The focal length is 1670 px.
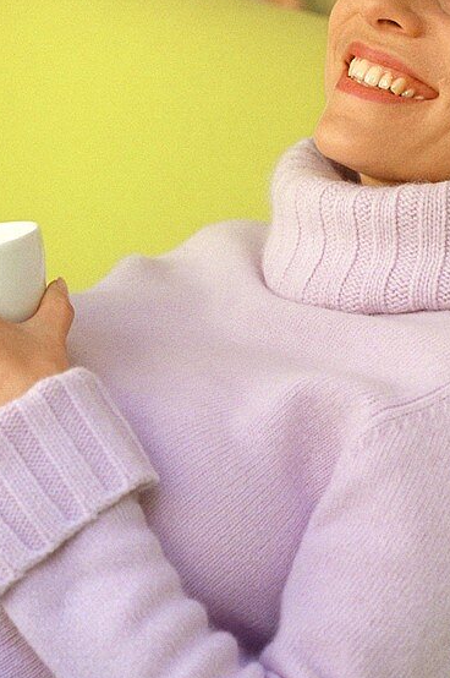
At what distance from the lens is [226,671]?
41.9 inches

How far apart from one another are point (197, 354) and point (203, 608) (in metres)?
0.27

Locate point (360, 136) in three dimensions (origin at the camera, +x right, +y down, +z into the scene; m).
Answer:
(0.11, -0.16, 1.34)

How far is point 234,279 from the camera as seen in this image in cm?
142

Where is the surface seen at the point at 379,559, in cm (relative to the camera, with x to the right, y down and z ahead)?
(10, 14, 107)

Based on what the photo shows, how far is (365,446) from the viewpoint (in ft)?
3.70

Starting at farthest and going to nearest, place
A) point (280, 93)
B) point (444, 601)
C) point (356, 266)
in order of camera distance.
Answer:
point (280, 93) > point (356, 266) > point (444, 601)

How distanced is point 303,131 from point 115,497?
0.72 m

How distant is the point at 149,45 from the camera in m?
2.06

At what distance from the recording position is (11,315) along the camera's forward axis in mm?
1176

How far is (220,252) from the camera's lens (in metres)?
1.48

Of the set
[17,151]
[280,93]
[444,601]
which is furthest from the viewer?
[17,151]

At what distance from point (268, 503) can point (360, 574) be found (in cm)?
13

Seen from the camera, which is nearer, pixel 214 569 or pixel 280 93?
pixel 214 569

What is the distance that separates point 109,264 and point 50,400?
840 mm

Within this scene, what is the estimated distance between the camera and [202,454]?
3.94 ft

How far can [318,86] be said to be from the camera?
5.68ft

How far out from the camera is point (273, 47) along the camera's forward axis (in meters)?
1.86

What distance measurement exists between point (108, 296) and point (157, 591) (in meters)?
0.42

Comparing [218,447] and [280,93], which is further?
[280,93]

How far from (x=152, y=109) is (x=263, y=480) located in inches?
34.8

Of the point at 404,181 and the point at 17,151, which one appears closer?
the point at 404,181

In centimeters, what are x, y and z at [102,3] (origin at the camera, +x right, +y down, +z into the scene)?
(-16, -44, 220)
